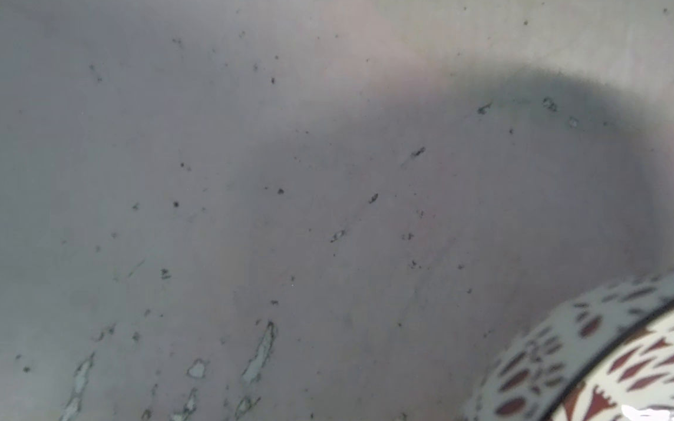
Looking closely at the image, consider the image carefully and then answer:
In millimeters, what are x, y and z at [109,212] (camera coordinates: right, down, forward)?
(-55, 1, 104)

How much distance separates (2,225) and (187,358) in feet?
0.168

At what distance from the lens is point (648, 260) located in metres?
0.120

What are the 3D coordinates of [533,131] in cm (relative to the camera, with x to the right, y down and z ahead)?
(5.9, -2.2, 11.4)

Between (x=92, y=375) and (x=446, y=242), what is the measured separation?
0.098 m

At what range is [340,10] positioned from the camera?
0.353 ft

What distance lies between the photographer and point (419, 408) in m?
0.113

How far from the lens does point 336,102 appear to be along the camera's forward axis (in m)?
0.108

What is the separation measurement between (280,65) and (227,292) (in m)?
0.057

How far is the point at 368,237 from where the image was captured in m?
0.110

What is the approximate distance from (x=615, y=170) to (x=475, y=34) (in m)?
0.060

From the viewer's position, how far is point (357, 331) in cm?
11.1

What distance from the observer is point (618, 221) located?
4.67 inches

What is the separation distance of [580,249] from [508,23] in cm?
6.7

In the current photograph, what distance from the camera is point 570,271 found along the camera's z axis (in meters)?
0.117

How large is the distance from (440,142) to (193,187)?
0.067 m

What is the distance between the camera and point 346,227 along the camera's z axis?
0.110m

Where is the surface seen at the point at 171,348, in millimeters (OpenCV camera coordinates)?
(-42, 34, 106)
